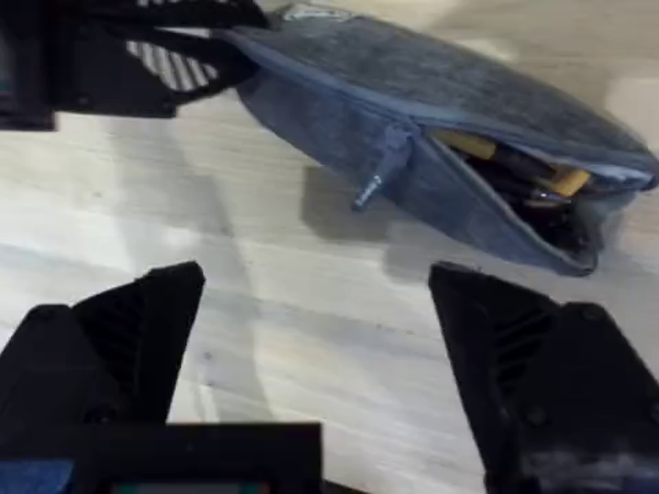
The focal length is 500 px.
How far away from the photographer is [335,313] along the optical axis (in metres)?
0.36

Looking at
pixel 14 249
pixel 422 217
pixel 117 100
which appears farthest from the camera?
pixel 14 249

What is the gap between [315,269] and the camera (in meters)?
0.36

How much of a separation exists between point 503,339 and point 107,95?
0.624 feet

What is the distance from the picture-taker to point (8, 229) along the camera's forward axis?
0.45 metres

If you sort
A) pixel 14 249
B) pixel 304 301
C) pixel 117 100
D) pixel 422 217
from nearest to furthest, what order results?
pixel 117 100, pixel 422 217, pixel 304 301, pixel 14 249

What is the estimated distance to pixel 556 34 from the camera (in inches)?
10.66

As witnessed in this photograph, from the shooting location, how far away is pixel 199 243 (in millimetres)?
386

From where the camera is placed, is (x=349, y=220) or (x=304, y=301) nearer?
(x=349, y=220)

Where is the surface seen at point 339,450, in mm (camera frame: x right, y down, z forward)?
(8, 162, 401)

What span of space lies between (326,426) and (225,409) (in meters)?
0.09

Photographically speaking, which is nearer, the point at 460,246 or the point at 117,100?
the point at 117,100

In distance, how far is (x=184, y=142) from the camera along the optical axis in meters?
0.36

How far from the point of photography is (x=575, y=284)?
1.003ft

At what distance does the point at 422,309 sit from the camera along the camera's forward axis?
1.124 feet

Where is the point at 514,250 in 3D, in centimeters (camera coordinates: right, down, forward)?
(9.0, 0.2, 25.0)

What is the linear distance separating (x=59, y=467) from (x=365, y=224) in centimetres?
26.0

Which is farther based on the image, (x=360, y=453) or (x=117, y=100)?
(x=360, y=453)

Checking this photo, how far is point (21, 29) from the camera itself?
195mm

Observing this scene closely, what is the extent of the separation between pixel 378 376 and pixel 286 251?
11.3 cm

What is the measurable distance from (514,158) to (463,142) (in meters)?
0.03

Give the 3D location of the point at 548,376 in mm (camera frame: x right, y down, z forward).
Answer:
(51, 30, 120)

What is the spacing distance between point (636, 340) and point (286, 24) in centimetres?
27.1
